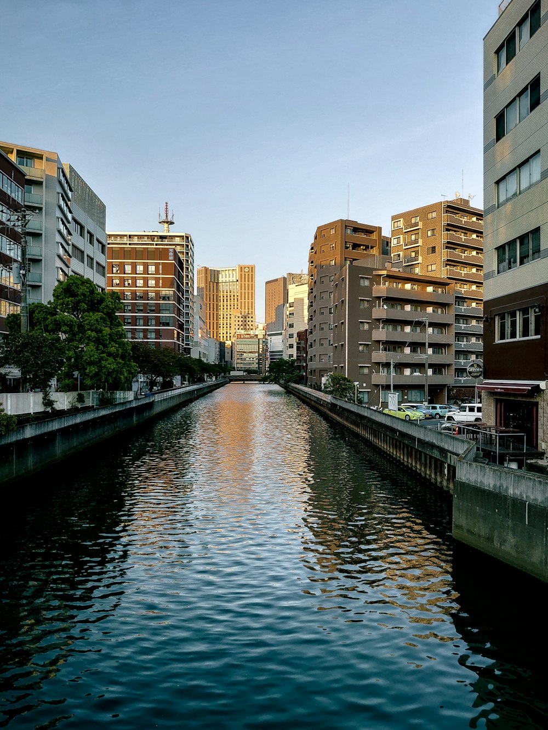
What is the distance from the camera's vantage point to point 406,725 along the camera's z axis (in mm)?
10500

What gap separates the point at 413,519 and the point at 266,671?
14.7 m

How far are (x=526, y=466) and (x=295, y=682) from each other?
17.7 meters

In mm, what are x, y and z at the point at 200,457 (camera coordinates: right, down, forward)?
(-5360, 6735, 43219)

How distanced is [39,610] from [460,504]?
45.9 ft

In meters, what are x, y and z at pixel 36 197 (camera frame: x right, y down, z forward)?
(-31.03, -21.83, 77.62)

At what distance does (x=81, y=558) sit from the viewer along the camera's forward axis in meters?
19.7

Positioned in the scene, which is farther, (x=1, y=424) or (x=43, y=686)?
(x=1, y=424)

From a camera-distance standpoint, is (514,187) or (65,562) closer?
(65,562)

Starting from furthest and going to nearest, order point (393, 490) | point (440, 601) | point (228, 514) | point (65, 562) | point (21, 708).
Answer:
point (393, 490) > point (228, 514) > point (65, 562) > point (440, 601) > point (21, 708)

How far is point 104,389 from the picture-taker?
63844mm

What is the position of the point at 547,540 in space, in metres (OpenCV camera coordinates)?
(7.31, 4.68, 15.88)

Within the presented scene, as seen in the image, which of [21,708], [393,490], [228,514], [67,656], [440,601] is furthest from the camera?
[393,490]

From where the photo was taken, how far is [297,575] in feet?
59.5

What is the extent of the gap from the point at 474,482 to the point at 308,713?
11263mm

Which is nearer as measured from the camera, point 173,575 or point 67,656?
point 67,656

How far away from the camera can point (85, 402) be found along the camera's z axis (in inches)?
2136

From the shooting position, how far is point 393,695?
37.6 ft

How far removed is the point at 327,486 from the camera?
32.8m

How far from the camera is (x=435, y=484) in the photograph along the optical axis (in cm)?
3316

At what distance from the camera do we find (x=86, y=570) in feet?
60.8

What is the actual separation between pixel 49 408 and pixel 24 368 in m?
3.79

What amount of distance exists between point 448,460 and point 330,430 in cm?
3426
